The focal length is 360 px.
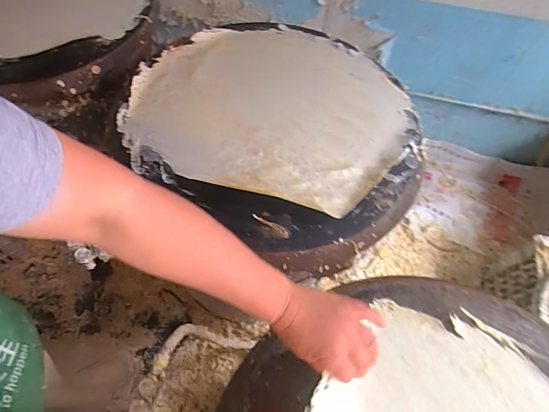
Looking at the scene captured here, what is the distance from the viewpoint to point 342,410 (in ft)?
1.623

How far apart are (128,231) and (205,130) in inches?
17.42

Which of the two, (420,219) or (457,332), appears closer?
(457,332)

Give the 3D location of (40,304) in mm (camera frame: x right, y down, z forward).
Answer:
(-855, 357, 1242)

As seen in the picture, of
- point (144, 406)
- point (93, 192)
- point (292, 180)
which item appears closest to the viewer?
point (93, 192)

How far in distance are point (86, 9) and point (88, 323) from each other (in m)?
1.008

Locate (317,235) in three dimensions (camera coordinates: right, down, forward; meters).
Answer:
(0.071, 0.050, 0.627)

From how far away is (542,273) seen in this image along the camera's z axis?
3.849 feet

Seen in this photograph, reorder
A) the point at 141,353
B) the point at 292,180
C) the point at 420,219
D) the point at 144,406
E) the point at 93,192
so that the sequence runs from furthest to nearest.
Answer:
1. the point at 420,219
2. the point at 141,353
3. the point at 292,180
4. the point at 144,406
5. the point at 93,192

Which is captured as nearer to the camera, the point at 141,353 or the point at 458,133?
the point at 141,353

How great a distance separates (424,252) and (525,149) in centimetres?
63.8

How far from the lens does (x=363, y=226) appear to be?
652mm

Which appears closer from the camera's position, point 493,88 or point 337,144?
point 337,144

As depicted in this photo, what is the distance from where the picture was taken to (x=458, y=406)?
50.5cm

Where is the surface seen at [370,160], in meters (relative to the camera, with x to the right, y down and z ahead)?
(0.181, -0.089, 0.714)

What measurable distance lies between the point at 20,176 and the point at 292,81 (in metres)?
0.666

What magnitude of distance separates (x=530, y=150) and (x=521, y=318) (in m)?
1.299

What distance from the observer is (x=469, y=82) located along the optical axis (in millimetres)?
1396

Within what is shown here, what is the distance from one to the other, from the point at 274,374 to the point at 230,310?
2.473 feet

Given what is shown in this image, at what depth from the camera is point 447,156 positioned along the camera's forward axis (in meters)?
1.758

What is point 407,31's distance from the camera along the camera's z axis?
1.280m

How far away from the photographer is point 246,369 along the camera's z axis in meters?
0.514

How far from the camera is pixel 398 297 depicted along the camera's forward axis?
0.584m
